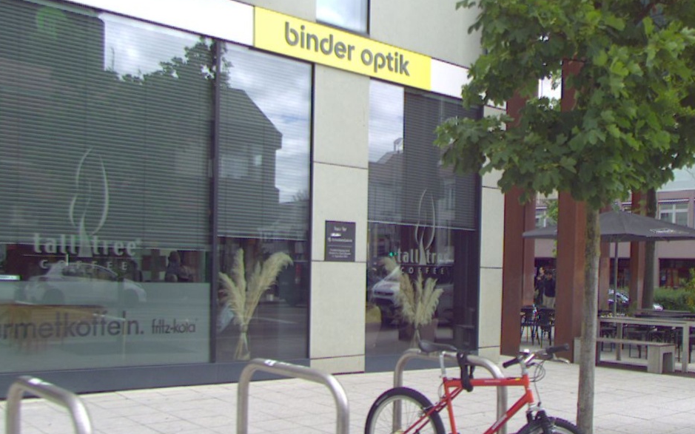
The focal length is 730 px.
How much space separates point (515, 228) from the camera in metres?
13.7

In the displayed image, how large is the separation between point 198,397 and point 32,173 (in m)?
2.73

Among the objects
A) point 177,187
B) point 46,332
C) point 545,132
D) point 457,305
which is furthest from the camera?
point 457,305

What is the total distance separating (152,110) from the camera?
829 cm

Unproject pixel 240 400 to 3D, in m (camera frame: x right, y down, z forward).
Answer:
(-1.10, 1.82, 7.46)

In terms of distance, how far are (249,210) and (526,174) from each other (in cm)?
474

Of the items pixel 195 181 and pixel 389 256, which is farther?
pixel 389 256

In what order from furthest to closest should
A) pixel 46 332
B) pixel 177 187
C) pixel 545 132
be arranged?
pixel 177 187, pixel 46 332, pixel 545 132

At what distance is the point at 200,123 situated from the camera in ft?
28.4

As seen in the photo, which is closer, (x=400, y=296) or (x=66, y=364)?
(x=66, y=364)

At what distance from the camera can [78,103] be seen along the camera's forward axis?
7.79 m

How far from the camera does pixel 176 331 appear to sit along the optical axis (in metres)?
8.33

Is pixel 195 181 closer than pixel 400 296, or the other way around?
pixel 195 181

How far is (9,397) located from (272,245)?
3.57m

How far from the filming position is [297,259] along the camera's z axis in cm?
957

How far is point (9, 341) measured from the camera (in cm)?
718

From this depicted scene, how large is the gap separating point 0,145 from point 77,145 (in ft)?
2.44

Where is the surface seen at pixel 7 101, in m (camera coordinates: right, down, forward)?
(-3.32, -1.07, 7.35)

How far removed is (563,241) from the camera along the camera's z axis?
1243cm

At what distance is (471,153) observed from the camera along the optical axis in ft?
18.1

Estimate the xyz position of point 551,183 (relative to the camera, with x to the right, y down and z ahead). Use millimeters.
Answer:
(1546, -236, 5588)

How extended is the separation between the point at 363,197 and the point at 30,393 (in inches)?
189

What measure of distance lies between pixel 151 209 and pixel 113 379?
1.84 m
